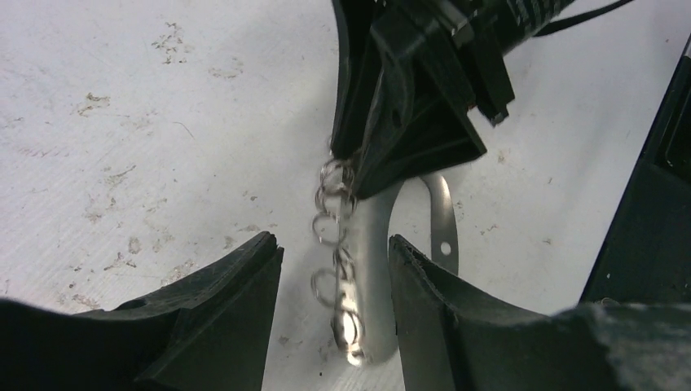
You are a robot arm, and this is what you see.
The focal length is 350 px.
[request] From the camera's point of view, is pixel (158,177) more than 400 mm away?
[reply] no
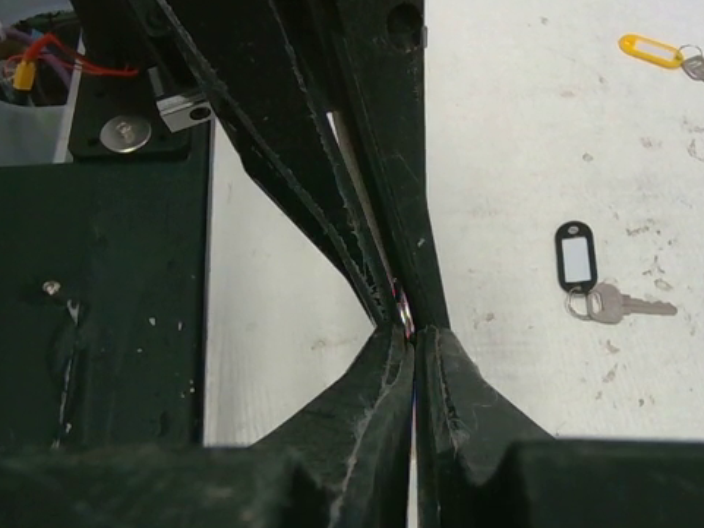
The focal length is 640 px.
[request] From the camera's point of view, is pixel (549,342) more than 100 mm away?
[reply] yes
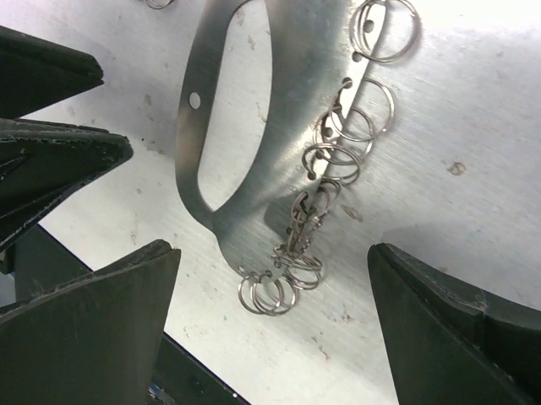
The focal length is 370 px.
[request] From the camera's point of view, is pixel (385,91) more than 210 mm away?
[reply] no
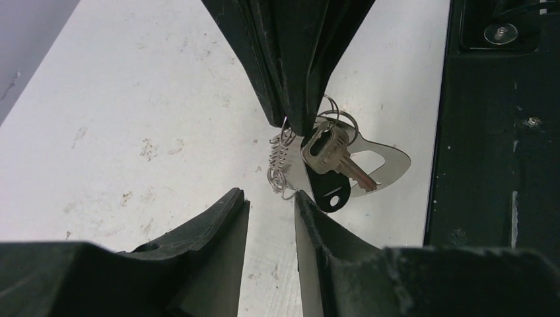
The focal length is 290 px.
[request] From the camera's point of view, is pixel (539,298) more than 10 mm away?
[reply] yes
